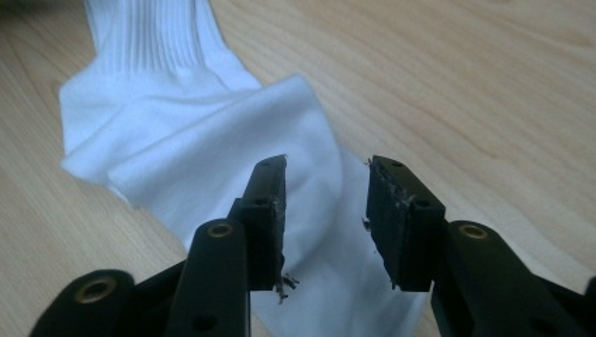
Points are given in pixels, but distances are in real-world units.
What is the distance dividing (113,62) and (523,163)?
220mm

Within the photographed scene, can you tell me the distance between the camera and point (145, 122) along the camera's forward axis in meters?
0.15

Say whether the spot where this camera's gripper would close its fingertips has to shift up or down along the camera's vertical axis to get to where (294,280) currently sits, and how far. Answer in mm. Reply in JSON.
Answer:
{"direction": "down", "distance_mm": 37}

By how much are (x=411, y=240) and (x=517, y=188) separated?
0.11 metres

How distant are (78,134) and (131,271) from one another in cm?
7.5

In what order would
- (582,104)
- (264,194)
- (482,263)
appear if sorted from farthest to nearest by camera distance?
(582,104) → (264,194) → (482,263)

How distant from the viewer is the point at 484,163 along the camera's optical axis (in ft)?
0.50

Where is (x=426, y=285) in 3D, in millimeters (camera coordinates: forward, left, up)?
(78, -33, -30)

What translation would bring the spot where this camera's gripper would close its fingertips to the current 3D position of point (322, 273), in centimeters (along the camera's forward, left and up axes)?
(1.3, -0.2, -3.4)

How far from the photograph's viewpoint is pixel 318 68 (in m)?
0.17

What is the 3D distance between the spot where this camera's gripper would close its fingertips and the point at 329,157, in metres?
0.03

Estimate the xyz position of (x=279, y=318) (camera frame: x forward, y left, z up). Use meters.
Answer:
(0.120, 0.007, -0.059)

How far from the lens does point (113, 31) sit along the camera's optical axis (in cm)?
17.1

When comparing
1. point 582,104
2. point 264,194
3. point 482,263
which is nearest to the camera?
point 482,263

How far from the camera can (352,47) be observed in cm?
17.5

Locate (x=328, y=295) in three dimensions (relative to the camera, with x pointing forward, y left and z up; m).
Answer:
(0.121, -0.012, -0.050)

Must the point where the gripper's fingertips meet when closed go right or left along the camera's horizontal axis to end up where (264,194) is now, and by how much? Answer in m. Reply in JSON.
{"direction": "left", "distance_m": 0.017}

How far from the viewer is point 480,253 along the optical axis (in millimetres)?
63

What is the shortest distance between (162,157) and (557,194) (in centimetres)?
18.1

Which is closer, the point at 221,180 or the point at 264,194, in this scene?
the point at 264,194

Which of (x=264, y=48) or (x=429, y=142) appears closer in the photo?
(x=429, y=142)

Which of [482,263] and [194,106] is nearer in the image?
[482,263]

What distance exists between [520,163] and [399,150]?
0.197 ft

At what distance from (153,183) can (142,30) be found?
0.10 metres

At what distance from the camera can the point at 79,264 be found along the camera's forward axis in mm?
142

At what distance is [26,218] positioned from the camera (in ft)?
0.49

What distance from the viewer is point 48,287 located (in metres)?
0.14
